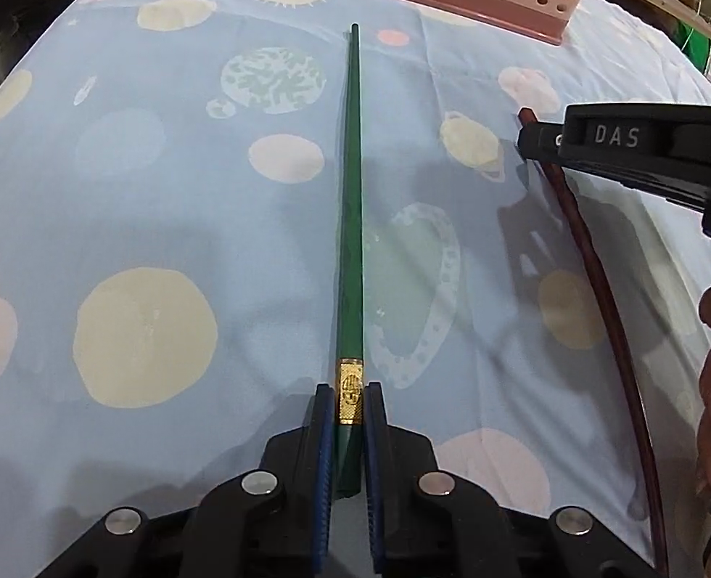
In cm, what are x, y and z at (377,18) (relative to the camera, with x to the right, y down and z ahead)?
(1.5, -17.0, 24.5)

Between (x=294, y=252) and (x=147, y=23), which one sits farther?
(x=147, y=23)

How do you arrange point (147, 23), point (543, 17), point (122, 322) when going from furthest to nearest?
point (543, 17) → point (147, 23) → point (122, 322)

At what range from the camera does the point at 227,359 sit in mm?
127

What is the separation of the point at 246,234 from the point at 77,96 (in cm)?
12.3

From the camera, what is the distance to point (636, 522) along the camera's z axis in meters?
0.120

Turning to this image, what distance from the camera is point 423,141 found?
0.626 feet

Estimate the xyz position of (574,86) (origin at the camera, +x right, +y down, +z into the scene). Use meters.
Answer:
(0.147, -0.134, 0.252)

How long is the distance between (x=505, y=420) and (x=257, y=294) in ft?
0.292

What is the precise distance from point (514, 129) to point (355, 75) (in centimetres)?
8.7

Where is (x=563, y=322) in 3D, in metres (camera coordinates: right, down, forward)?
(0.079, 0.013, 0.157)

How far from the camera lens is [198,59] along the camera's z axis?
7.66 inches

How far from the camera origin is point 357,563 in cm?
10.5

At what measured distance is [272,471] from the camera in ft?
0.273

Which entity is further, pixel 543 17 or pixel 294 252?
pixel 543 17

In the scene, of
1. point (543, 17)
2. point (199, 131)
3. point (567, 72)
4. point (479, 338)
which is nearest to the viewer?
point (479, 338)

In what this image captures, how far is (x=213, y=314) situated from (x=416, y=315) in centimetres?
6.6

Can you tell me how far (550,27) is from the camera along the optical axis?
0.961ft

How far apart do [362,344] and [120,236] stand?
91 mm

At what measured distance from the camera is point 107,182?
150mm

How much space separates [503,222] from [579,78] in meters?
0.179

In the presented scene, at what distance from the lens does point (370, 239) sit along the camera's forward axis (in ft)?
0.520

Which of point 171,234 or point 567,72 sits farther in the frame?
point 567,72
